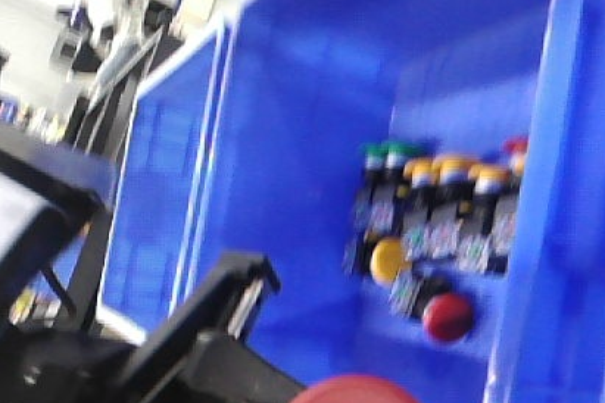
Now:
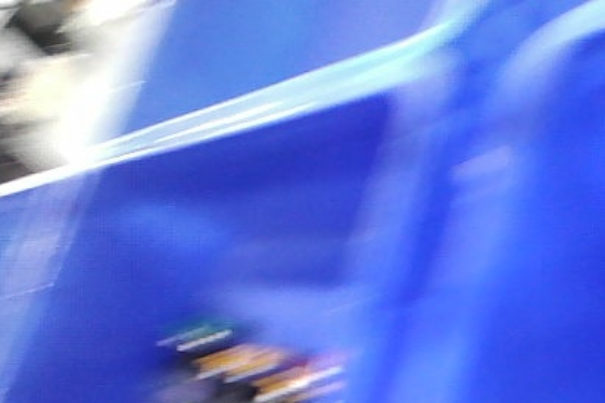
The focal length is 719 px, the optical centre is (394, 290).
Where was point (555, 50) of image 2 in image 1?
out of view
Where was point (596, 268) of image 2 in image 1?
out of view
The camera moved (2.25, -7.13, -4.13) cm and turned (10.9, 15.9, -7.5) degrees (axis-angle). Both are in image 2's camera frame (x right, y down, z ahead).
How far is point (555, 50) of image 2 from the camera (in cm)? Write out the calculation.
Match in image 1: out of view, so can't triangulate
Depth ≈ 25.7 cm
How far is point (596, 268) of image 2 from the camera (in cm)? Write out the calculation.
Match in image 1: out of view, so can't triangulate
Depth ≈ 32.7 cm
